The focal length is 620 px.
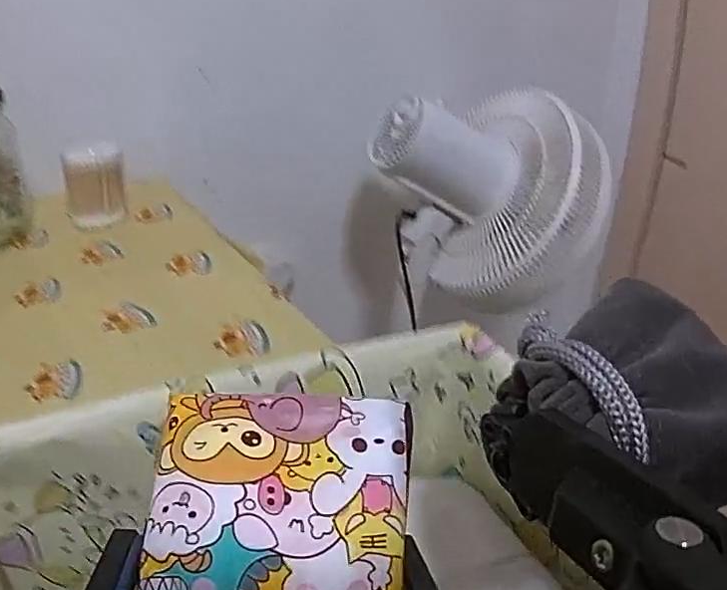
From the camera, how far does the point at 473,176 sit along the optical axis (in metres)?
0.682

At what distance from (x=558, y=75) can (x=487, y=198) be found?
0.414m

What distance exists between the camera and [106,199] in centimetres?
51.9

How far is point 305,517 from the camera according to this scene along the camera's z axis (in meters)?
0.103

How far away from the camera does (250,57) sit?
668 millimetres

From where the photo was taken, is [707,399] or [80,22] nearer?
[707,399]

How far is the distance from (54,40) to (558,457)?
621mm

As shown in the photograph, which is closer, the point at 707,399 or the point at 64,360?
the point at 707,399

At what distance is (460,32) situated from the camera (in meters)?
0.814

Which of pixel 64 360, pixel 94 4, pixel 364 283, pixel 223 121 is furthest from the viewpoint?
pixel 364 283

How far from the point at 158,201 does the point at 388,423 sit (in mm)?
523

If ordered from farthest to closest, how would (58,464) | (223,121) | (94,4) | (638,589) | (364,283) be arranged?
(364,283), (223,121), (94,4), (58,464), (638,589)

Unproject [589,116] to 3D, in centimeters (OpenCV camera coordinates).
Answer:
(41.8, -33.2, 103.9)

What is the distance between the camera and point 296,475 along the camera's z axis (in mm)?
109

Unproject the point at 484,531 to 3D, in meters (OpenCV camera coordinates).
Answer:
(0.040, 0.073, 0.182)

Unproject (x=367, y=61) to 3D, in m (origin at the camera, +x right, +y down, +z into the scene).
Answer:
(0.014, -0.302, 0.756)

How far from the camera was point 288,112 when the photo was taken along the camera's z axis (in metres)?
0.729

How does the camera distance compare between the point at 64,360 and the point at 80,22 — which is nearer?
the point at 64,360

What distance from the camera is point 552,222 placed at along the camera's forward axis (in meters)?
0.643

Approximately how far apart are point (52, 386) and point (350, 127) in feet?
1.854

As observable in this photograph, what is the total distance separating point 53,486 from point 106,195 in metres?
0.413

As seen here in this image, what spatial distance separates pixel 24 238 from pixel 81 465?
417mm

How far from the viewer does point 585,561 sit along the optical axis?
0.281 feet
